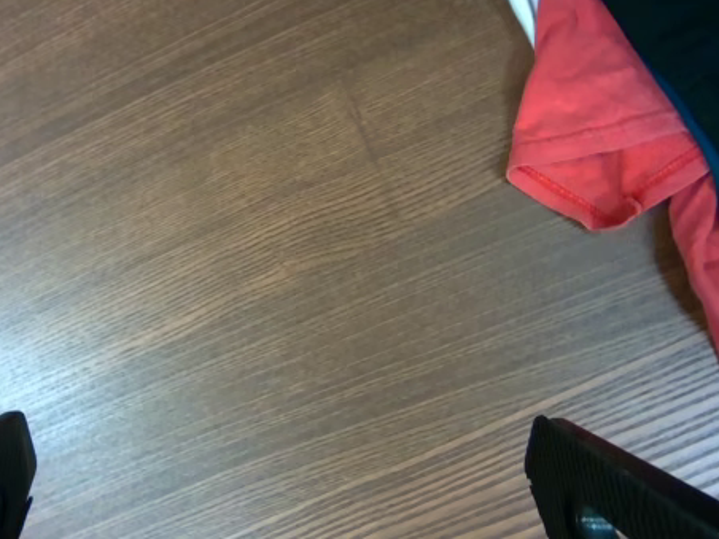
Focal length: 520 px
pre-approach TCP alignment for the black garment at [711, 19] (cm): right: 22.5; up: 7.0
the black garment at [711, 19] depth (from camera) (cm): 27.5
